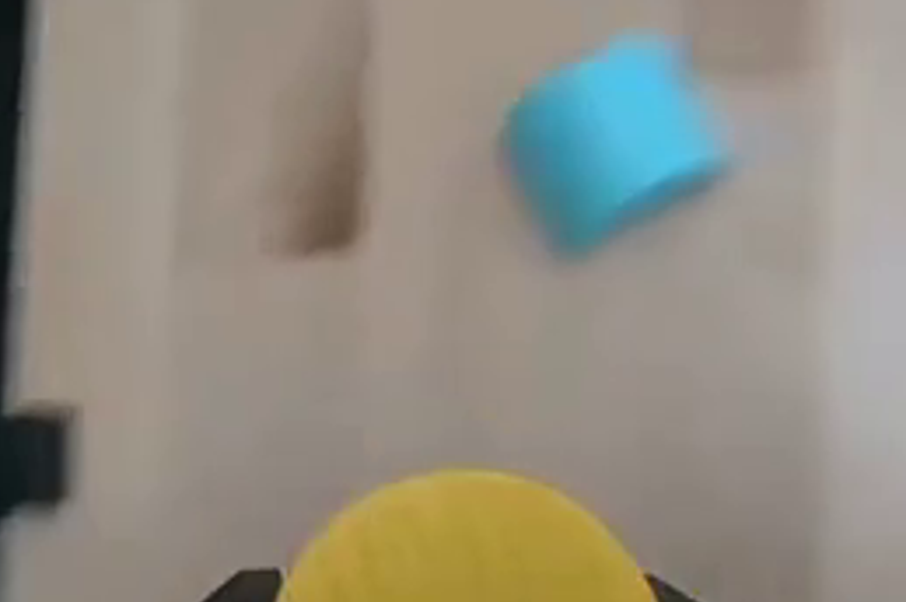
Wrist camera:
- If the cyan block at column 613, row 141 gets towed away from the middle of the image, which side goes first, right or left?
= right
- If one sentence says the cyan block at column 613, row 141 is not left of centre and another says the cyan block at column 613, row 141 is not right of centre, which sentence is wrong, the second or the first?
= the second
